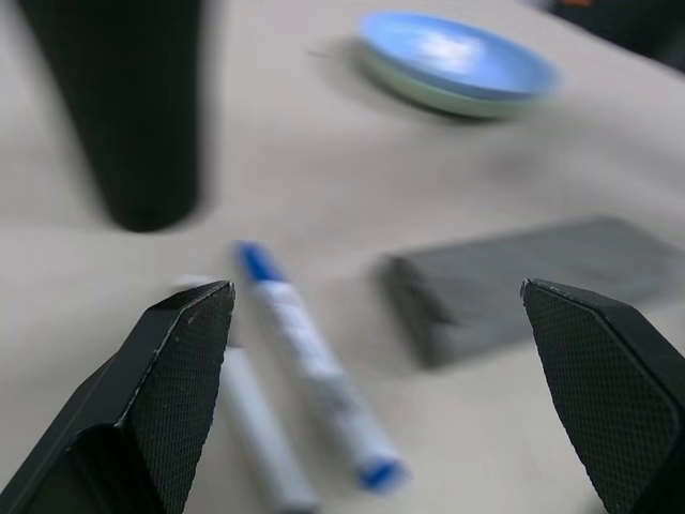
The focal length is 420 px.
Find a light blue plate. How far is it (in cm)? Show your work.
Pixel: (461, 65)
Edge pixels: (360, 30), (555, 86)
Size in pixels = √((555 - 360)² + (86 - 30)²) = 203 px
Physical size ≈ 18.1 cm
Depth = focal length · physical size / size in pixels = 420 · 18.1 / 203 = 37.4 cm
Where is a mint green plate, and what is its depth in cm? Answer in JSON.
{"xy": [428, 100], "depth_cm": 34.7}
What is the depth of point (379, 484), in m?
0.14
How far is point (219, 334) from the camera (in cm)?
9.2
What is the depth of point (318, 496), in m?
0.14
